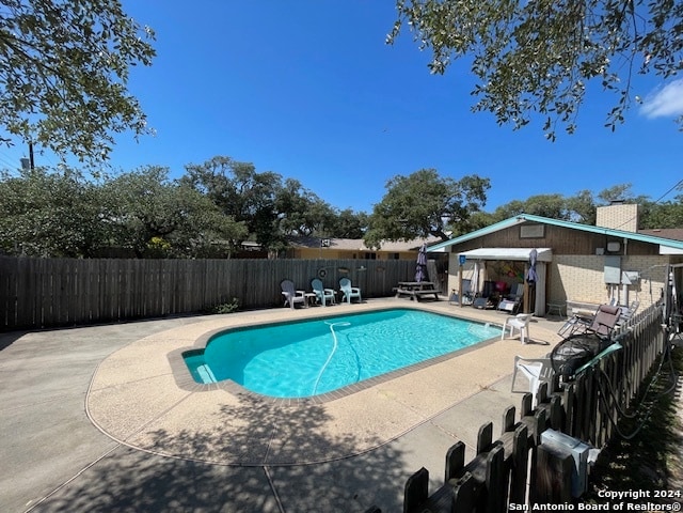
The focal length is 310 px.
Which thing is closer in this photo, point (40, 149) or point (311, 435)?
point (311, 435)

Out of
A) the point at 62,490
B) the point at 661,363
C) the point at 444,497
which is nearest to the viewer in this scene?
the point at 444,497

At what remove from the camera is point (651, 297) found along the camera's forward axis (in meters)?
9.34

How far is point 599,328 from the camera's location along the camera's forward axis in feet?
22.9

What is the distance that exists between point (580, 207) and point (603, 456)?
38.7 meters

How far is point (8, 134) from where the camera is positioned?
3852 mm

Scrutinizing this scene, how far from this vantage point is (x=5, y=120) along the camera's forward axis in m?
3.81

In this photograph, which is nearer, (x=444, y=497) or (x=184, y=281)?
(x=444, y=497)

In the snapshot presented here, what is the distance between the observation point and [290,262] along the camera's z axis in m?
12.2

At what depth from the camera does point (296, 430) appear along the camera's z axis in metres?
3.24

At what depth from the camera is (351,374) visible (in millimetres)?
6391

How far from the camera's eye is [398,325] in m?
10.2

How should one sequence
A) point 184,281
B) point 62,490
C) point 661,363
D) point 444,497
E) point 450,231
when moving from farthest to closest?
point 450,231 > point 184,281 > point 661,363 > point 62,490 > point 444,497

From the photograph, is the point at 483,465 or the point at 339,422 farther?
the point at 339,422

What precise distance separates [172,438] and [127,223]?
42.8 ft

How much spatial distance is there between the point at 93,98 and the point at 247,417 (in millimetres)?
4343

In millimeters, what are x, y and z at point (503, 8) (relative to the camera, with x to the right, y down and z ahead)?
(1741, -2672, 3311)

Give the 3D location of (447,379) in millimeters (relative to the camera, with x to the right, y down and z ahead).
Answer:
(1616, 1876, 4680)

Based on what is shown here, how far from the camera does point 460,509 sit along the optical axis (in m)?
1.18

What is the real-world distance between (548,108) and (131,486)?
583 cm

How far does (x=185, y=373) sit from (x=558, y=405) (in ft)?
15.6

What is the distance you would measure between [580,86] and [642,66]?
62 cm

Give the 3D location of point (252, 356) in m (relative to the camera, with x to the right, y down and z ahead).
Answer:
(-2.07, 2.31, 7.13)
